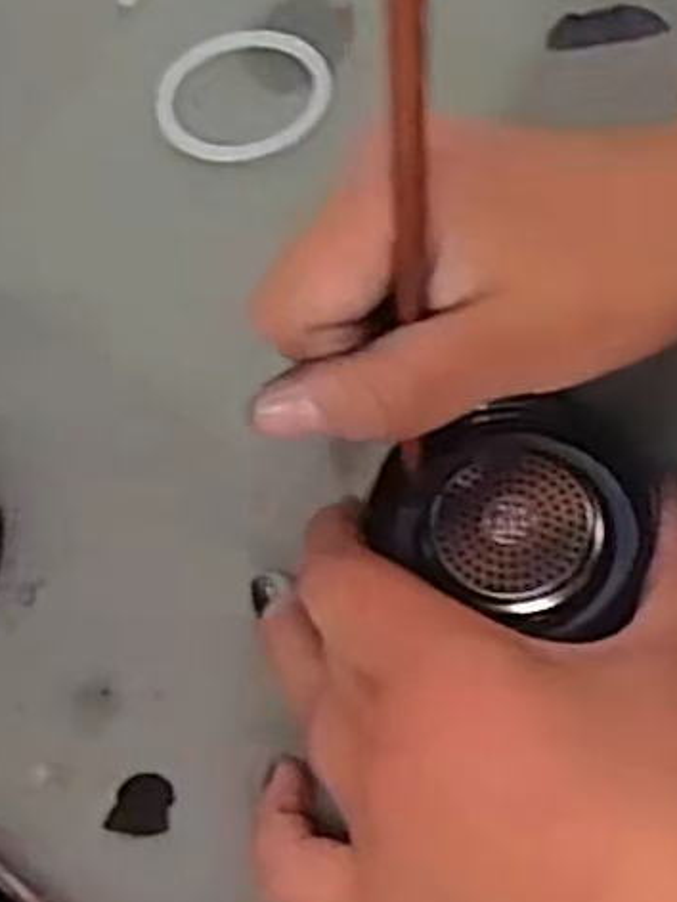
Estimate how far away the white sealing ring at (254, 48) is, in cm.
38.6
